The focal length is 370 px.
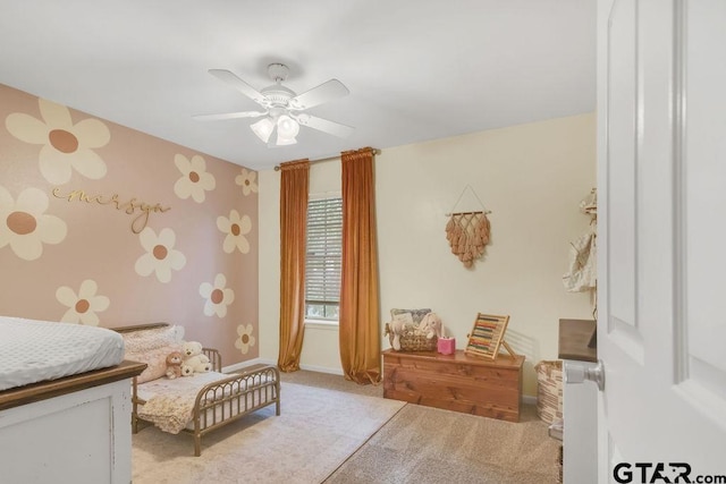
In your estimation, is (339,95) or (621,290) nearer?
(621,290)

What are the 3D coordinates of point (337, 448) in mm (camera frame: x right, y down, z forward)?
(-170, 1374, 2463)

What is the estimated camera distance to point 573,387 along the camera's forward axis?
1.35 metres

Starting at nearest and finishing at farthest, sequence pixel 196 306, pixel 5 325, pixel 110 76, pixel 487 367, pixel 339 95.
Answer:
pixel 5 325 < pixel 339 95 < pixel 110 76 < pixel 487 367 < pixel 196 306

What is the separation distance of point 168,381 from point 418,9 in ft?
10.3

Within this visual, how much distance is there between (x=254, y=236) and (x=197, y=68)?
2.62m

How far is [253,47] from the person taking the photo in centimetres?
213

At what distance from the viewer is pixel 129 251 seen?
334 centimetres

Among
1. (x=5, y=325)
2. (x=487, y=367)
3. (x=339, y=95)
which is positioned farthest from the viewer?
(x=487, y=367)

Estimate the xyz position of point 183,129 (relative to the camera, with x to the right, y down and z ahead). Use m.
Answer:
(-1.65, -1.03, 3.39)

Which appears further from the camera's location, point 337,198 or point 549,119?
point 337,198

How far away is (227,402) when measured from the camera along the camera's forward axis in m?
2.68

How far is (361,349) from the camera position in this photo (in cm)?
389

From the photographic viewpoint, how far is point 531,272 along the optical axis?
328 centimetres

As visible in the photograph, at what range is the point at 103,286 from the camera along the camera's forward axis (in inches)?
123

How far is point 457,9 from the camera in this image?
5.98ft

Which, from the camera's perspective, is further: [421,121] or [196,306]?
[196,306]

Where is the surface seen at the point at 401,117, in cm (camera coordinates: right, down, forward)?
(32, -106, 314)

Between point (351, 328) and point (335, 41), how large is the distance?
9.13 feet

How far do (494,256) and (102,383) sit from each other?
3.08m

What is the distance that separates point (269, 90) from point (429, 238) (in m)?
2.14

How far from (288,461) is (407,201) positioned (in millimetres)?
2559

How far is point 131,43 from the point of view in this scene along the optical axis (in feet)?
6.83
